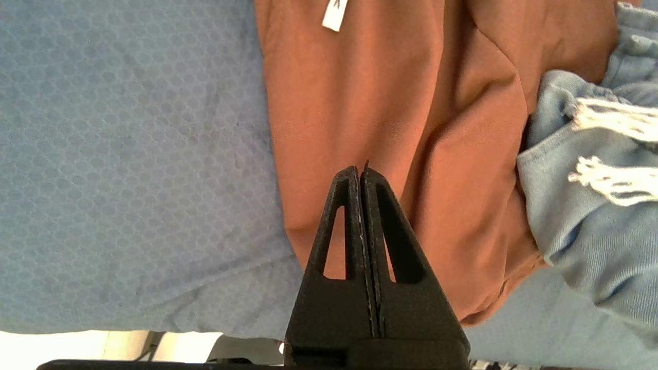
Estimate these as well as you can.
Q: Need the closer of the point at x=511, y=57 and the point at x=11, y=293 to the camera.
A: The point at x=11, y=293
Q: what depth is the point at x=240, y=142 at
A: 8.9 inches
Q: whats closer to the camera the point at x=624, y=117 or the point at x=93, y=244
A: The point at x=93, y=244
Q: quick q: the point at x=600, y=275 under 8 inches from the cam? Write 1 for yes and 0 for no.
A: 0
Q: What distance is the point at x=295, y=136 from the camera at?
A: 8.9 inches
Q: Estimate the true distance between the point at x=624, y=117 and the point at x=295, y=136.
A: 10.9 inches
